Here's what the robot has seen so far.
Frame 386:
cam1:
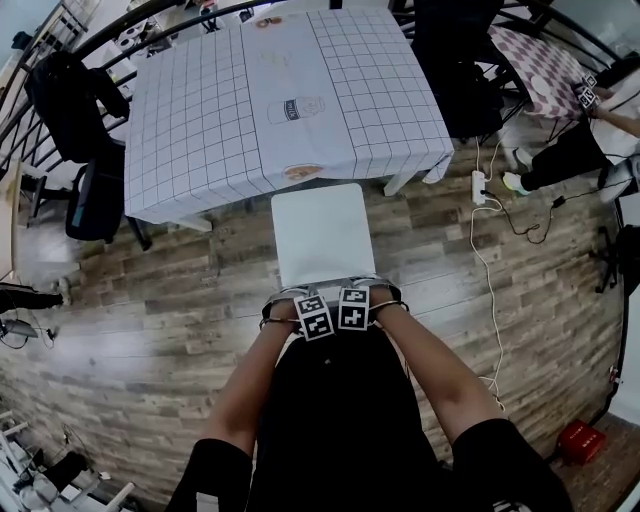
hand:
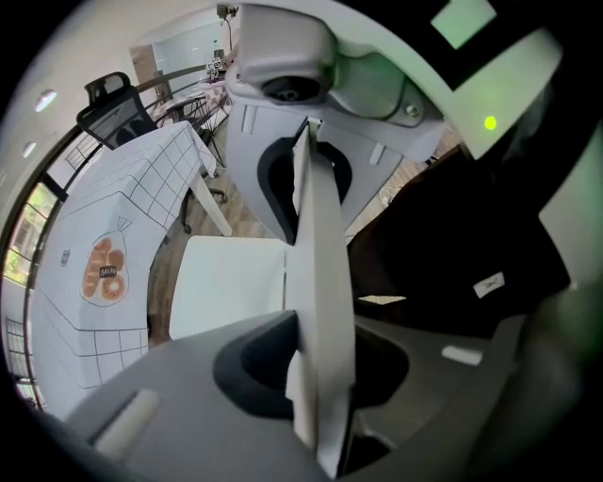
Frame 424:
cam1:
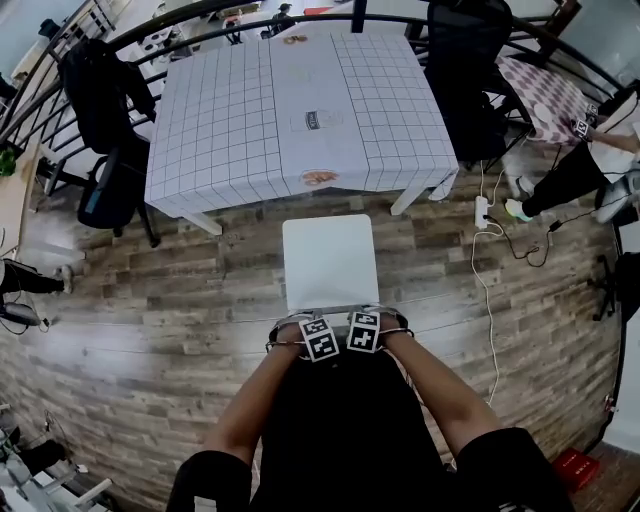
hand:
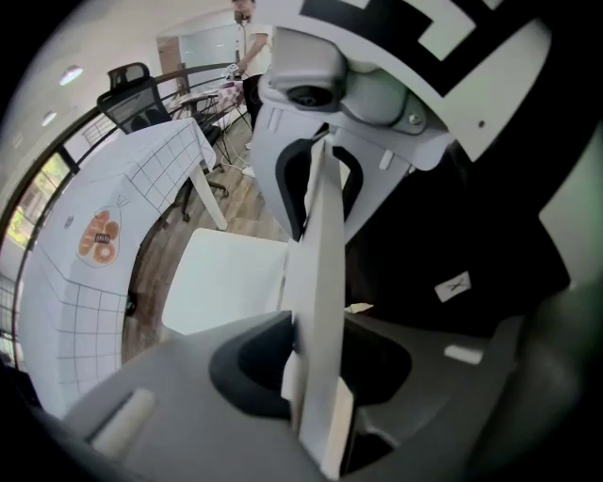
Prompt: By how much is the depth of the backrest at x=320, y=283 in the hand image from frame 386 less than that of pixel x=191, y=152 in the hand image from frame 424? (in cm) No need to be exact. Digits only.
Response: 35

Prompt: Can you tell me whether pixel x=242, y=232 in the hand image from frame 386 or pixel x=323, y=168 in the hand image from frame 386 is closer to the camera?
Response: pixel x=323, y=168 in the hand image from frame 386

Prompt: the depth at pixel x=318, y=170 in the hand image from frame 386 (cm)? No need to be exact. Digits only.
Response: 11

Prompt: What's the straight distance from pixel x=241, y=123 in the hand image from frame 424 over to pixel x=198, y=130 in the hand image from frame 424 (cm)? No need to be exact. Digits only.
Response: 223

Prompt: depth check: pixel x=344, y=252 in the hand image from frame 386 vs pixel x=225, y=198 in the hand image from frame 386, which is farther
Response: pixel x=225, y=198 in the hand image from frame 386

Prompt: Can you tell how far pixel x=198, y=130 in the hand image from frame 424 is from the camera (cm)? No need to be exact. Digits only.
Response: 40

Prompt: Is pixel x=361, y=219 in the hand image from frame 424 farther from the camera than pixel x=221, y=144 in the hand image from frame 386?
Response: No

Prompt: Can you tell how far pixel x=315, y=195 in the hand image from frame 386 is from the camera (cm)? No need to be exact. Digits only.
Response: 10

